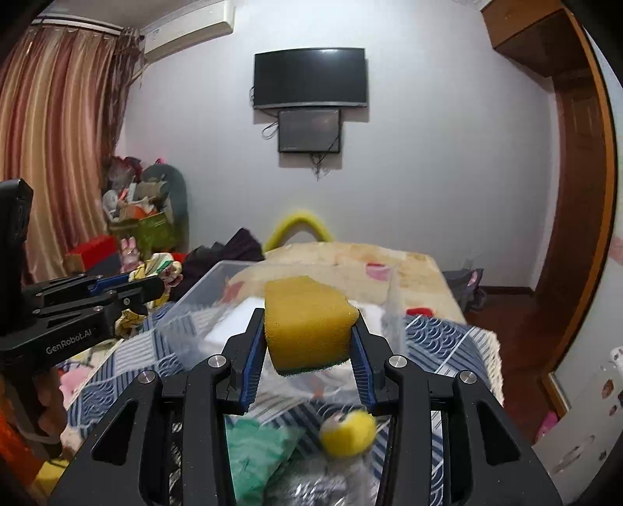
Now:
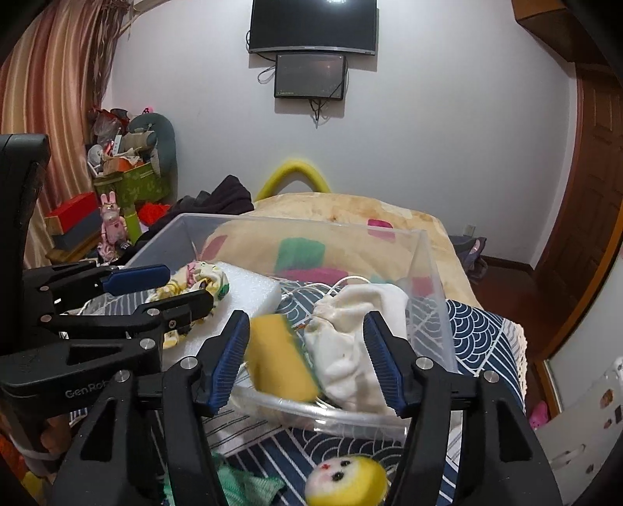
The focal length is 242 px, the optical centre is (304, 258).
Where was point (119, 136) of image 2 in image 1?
[133, 184]
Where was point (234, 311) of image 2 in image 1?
moved
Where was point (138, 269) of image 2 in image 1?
moved
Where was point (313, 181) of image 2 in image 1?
[317, 232]
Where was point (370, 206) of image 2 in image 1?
[369, 251]
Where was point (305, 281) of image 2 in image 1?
hidden
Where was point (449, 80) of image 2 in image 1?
[436, 122]
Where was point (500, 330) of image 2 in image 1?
[467, 333]
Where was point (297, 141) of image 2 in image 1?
[301, 194]
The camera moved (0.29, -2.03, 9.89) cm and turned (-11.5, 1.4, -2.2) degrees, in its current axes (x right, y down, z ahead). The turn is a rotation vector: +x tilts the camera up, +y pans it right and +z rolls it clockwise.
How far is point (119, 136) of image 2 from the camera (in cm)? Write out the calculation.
In image 1: (133, 184)
Lens distortion: too large to triangulate
Estimated depth ≈ 113.6 cm
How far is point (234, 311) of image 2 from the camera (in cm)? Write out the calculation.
In image 1: it moved, so can't triangulate
Estimated depth ≈ 11.3 cm
